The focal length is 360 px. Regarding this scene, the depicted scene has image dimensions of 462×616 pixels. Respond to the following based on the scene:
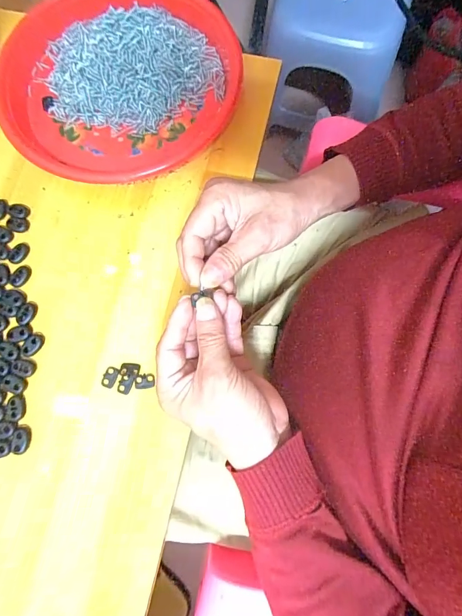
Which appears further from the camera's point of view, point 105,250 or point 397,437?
point 105,250

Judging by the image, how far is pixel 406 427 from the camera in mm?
221

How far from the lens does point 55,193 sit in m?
0.375

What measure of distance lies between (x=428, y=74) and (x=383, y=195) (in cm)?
60.7

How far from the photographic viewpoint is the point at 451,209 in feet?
0.887

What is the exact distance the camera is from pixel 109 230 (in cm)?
36.6

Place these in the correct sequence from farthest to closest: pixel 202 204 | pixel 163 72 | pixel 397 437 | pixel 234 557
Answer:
pixel 163 72 → pixel 234 557 → pixel 202 204 → pixel 397 437

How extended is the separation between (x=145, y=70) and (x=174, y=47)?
44 mm

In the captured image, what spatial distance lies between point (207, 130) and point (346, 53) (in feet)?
1.592

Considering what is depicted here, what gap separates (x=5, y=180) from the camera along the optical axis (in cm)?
37.9

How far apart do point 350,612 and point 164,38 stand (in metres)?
0.525

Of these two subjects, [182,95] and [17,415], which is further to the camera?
[182,95]

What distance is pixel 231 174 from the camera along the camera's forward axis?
1.214 feet

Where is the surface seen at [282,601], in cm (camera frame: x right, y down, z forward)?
(3.8, 20.4, 26.0)

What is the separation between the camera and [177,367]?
0.282 m

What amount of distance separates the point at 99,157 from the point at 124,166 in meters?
0.031

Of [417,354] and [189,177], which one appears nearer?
[417,354]

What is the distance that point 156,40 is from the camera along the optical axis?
36.1 centimetres

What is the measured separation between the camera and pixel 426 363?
0.737 feet

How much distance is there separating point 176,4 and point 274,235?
325 millimetres

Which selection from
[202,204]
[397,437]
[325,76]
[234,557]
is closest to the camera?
[397,437]

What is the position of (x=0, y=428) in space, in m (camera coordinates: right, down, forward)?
(-0.201, 0.104, 0.332)

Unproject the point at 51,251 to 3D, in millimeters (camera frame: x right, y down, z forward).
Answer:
(-177, -58, 363)
